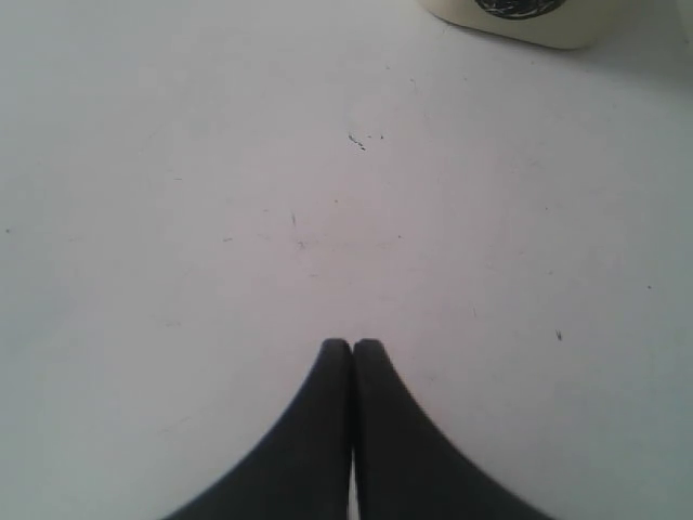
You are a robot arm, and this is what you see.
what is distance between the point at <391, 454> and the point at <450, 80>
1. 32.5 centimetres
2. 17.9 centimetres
1
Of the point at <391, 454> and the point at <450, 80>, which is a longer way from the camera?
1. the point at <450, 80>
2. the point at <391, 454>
1
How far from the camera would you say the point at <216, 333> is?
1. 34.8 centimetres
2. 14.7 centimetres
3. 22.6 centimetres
3
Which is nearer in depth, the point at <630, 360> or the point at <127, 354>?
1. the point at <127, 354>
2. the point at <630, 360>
1
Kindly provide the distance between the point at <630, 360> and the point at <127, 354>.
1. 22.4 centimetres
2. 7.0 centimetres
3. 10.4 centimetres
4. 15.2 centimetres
1
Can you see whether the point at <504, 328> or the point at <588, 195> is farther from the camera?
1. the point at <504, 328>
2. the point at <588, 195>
2
